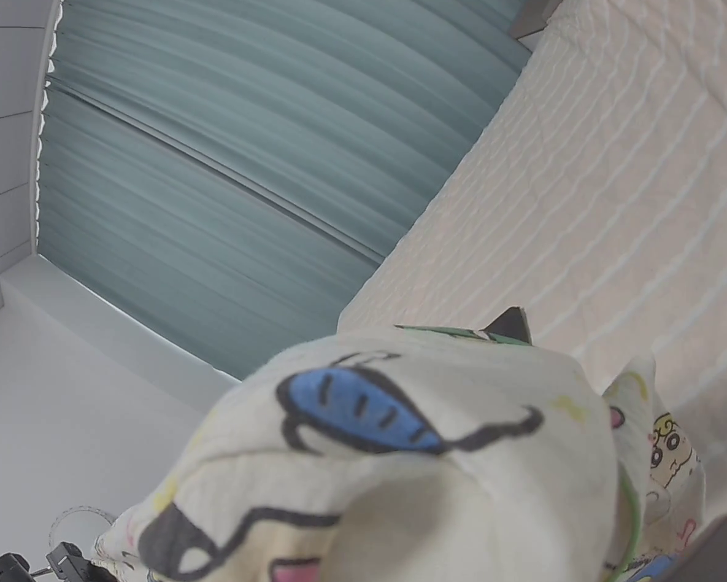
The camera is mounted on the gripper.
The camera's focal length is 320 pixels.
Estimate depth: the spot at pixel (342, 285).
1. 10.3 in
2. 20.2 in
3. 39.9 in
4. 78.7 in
4

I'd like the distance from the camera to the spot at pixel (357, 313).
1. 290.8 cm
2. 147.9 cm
2

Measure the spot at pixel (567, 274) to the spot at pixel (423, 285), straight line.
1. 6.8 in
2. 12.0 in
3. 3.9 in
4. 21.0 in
4

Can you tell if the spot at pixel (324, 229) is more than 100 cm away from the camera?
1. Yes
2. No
1

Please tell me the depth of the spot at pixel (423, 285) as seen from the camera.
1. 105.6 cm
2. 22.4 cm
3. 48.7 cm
1

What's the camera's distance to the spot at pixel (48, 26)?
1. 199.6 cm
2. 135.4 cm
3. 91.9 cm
3

